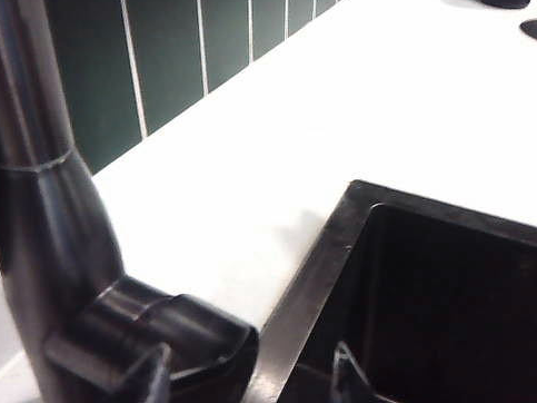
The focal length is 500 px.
the faucet at (100, 332) side relative to gripper (left/right) ... left
the faucet at (100, 332) forward offset from the fingertips along the gripper's pointing direction ... 2.5 in
